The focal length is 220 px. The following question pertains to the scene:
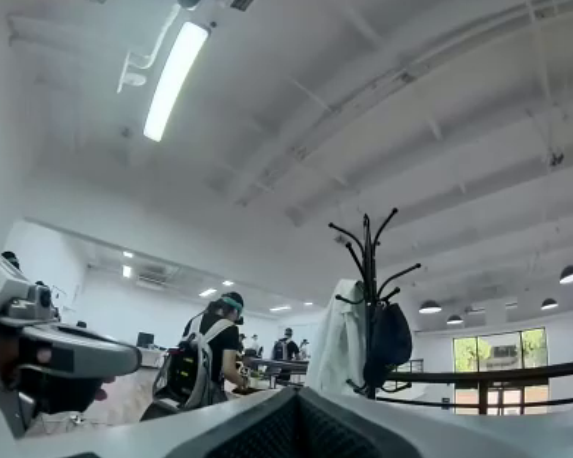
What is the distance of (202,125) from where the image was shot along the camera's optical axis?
101.98 inches

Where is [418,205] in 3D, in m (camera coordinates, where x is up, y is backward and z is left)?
(0.508, -3.725, -2.371)

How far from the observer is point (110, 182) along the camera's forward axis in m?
2.767

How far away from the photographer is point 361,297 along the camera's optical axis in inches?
34.20

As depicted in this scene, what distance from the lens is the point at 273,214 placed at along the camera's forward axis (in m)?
4.207

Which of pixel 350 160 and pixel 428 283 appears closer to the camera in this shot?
pixel 350 160

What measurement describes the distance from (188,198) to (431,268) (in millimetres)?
5533

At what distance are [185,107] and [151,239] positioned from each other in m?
1.825

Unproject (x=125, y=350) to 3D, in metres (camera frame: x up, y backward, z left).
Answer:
(-0.097, -0.148, 0.142)

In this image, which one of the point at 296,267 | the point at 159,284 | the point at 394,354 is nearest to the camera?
the point at 394,354

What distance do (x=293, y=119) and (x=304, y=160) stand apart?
659 millimetres

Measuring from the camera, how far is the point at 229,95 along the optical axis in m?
2.296

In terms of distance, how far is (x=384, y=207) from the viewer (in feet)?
12.441

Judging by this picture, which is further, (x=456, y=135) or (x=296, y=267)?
(x=296, y=267)

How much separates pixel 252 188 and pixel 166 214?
1379 millimetres

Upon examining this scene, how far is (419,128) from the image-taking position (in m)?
2.483

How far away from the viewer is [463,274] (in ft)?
15.191

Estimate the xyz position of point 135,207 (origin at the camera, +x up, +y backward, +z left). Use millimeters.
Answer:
(400, -2952, 2175)

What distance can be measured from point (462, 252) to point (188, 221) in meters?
5.547

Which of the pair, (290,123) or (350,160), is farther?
(350,160)

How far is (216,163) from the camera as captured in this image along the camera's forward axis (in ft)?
9.975

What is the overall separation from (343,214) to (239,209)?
6.071ft

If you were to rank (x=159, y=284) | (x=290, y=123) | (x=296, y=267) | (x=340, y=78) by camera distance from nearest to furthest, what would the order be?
(x=340, y=78), (x=290, y=123), (x=296, y=267), (x=159, y=284)
